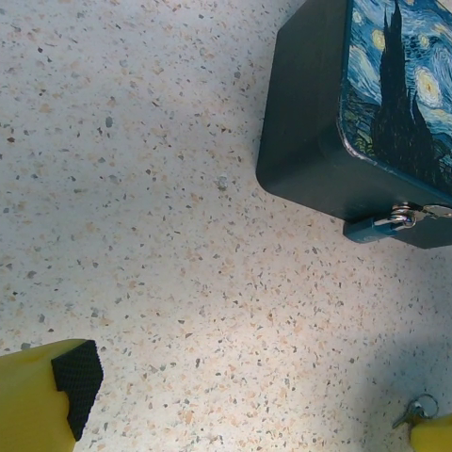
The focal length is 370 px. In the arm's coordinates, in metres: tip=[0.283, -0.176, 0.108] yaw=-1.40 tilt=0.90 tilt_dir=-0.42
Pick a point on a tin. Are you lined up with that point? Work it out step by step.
Tin: at (310, 122)
Spot straight below the gripper: (158, 338)
Gap right in the image ≈ 0.048 m
Gap up in the image ≈ 0.101 m
Image right, in the arm's axes = (cos(yaw), sin(yaw)) = (cos(-1.40), sin(-1.40)) = (0.170, -0.985)
Image up, in the arm's axes = (-sin(yaw), cos(yaw)) = (0.985, 0.170)
Move = gap right × image right + gap up × image up = 0.048 × (0.170, -0.985) + 0.101 × (0.985, 0.170) = (0.108, -0.030) m
Goal = tip + move = (0.283, -0.176) + (0.108, -0.030) = (0.391, -0.206) m
Length of the move = √(0.108² + (-0.030)²) = 0.112 m
Lined up (within 0.02 m)? 0.112 ≥ 0.02, so no
